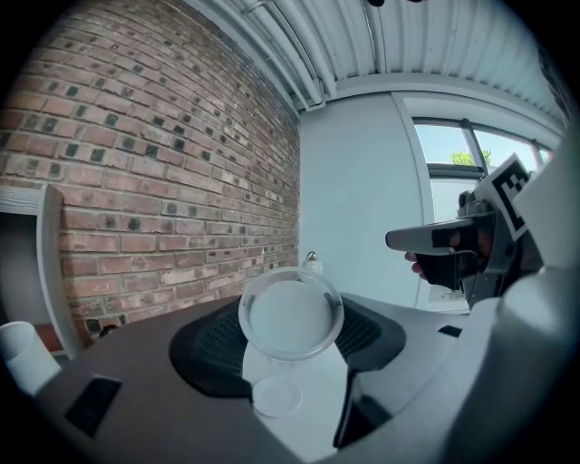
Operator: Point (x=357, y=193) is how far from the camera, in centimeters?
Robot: 105.2 cm
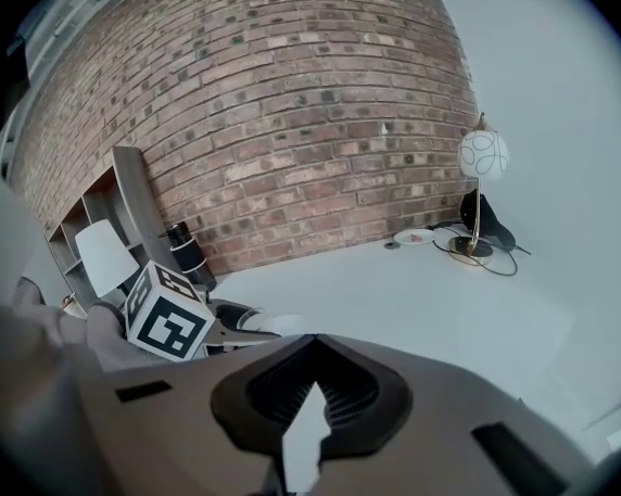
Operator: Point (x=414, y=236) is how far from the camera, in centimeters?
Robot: 56.9 cm
